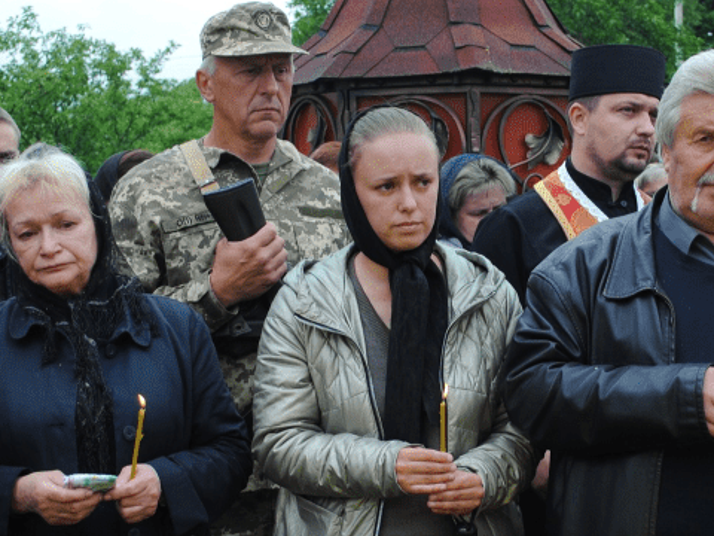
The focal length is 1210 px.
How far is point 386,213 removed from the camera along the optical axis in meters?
3.05

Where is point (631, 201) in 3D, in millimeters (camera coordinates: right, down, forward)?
(973, -236, 4229)

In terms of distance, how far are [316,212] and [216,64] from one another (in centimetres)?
56

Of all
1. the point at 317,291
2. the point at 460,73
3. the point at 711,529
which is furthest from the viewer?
the point at 460,73

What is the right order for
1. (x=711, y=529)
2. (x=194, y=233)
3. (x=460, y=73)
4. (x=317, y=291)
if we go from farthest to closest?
(x=460, y=73) → (x=194, y=233) → (x=317, y=291) → (x=711, y=529)

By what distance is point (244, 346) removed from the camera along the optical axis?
364 centimetres

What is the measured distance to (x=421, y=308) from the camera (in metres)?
3.01

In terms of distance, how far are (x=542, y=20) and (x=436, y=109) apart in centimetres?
173

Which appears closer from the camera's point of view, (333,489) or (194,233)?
(333,489)

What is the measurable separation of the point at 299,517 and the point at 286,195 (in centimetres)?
126

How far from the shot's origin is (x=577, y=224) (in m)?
4.02

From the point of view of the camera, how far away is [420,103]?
11.2 metres

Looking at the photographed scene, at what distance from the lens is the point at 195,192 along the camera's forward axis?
12.3 ft

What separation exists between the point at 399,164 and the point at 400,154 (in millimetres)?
27

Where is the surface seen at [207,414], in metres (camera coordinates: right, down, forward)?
(-0.37, 0.37, 3.06)

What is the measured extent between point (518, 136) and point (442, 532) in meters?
8.79

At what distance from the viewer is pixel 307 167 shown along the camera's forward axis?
3.99 m

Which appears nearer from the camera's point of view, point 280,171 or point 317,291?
point 317,291

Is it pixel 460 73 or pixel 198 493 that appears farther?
pixel 460 73

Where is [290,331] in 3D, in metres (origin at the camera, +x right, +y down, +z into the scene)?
(-0.17, 0.16, 3.06)

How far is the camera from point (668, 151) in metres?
2.91

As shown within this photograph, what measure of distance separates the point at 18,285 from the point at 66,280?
0.15 m

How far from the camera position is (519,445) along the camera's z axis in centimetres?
300
